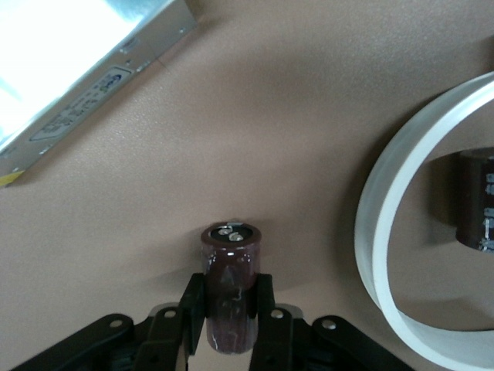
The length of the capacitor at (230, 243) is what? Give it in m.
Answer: 0.065 m
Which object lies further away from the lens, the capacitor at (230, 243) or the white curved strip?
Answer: the white curved strip
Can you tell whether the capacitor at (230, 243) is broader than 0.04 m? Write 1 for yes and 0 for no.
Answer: 0
